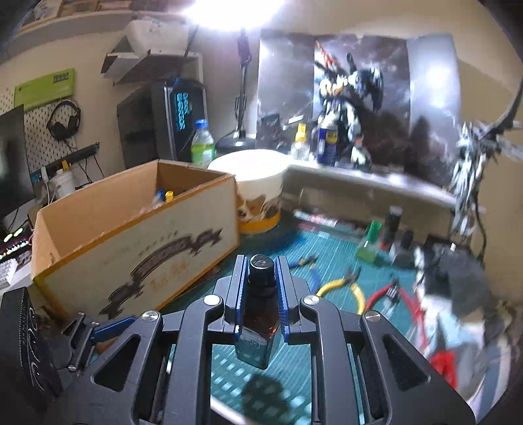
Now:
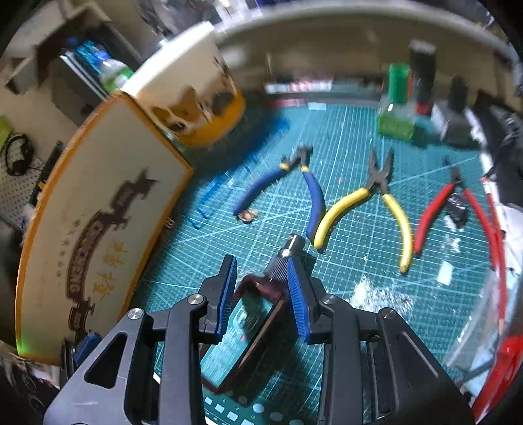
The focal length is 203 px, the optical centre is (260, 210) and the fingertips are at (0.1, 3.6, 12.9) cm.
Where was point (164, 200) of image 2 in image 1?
[219, 254]
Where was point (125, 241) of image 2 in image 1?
[189, 264]
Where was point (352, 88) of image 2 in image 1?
[347, 228]
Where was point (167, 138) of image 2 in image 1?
[238, 217]
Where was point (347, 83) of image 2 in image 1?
[345, 224]
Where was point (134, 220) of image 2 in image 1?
[200, 255]
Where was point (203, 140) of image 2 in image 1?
[249, 229]
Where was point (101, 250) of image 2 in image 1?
[174, 260]
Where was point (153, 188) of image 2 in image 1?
[218, 243]
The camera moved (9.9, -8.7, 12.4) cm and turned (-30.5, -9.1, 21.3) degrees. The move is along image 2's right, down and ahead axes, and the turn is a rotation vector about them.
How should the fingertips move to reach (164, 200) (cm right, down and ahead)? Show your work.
Match in image 1: (219, 254)
Lens distortion: too large to triangulate
Depth ≈ 23.3 cm
Right of the camera ≈ -11.9 cm
Down from the camera ≈ -1.3 cm
Offset = (right, down, depth) − fingertips = (-11.9, -1.3, 23.3) − (0.1, 3.6, 12.9) = (-12.0, -4.9, 10.4) cm
Would closing now pinch that exact spot? no
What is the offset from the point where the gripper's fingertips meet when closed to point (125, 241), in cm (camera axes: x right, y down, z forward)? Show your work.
Match in image 1: (189, 264)
Lens distortion: too large to triangulate
Depth ≈ 19.2 cm
Right of the camera ≈ -15.3 cm
Down from the camera ≈ 3.5 cm
Offset = (right, down, depth) − fingertips = (-15.3, 3.5, 19.2) − (0.1, 3.6, 12.9) = (-15.4, -0.1, 6.3) cm
Would closing now pinch that exact spot? no
